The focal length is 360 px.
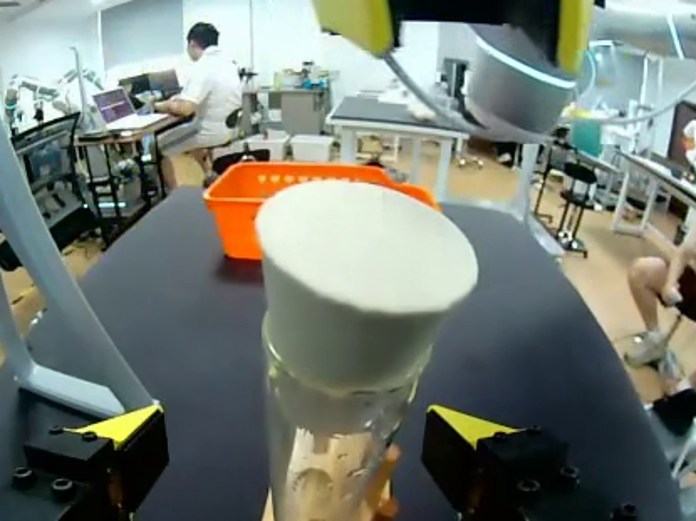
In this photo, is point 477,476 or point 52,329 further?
point 52,329

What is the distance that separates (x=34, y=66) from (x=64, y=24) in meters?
0.999

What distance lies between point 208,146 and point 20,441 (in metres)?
2.383

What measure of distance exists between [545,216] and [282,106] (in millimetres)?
2796

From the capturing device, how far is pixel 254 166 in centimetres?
50.6

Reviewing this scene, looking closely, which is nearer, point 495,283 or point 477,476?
point 477,476

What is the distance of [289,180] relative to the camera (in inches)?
20.38

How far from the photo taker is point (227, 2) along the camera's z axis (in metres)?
3.962

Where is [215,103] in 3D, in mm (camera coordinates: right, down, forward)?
(-830, -1055, 2061)

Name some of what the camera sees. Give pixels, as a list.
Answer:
- test tube [324, 466]
- white stopper [364, 280]

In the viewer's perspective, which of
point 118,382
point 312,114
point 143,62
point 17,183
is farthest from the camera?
point 143,62

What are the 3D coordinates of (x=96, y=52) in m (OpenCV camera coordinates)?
(-4.039, -3.686, 4.142)

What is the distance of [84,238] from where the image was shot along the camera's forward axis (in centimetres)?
197.0

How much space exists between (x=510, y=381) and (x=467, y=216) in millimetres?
380

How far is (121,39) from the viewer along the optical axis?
4052mm

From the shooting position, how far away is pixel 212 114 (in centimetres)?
209.8

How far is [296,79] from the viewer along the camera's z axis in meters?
3.578

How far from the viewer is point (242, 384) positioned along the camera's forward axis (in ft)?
0.902
